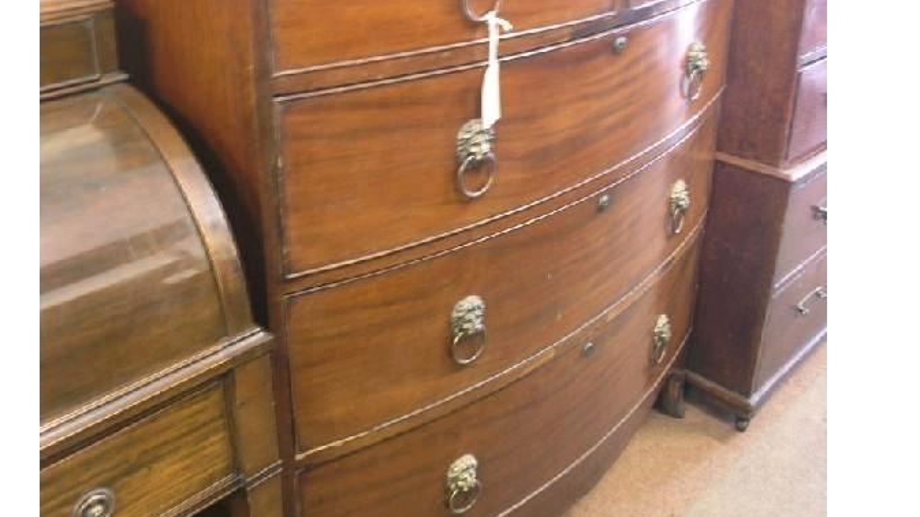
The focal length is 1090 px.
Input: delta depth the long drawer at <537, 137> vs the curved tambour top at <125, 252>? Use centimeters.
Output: 33
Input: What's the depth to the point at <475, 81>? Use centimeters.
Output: 140
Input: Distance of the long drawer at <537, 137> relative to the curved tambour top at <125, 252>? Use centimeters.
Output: 60
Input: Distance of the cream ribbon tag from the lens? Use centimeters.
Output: 139
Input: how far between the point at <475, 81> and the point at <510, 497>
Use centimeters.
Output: 74
